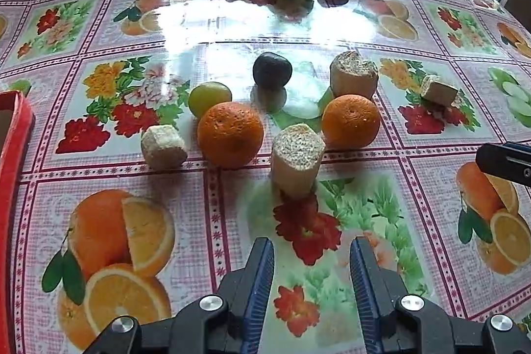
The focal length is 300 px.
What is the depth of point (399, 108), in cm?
22.8
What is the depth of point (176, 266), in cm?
13.1
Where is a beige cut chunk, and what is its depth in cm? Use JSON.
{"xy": [297, 148], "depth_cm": 14.9}
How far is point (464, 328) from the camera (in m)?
0.069
